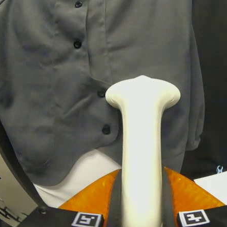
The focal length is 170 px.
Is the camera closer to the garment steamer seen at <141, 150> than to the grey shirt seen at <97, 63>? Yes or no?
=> Yes.
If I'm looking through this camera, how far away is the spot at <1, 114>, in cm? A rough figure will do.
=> Depth: 29cm.
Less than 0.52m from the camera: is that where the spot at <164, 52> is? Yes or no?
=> Yes.
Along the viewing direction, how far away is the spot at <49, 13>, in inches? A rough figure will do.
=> 10in or so.
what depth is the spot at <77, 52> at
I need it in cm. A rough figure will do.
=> 27cm.
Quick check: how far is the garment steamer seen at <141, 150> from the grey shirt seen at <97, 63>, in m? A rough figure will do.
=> Roughly 0.21m in a straight line.
